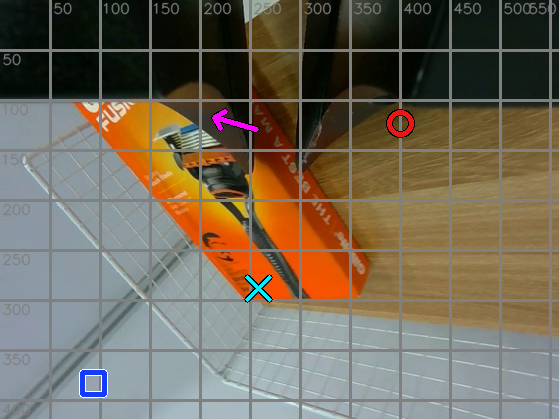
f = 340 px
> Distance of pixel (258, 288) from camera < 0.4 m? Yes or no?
Yes
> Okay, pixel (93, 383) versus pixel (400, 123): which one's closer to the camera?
Pixel (400, 123)
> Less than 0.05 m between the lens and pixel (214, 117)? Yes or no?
No
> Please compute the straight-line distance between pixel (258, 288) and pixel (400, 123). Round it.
~0.14 m
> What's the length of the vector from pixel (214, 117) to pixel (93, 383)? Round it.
~0.62 m
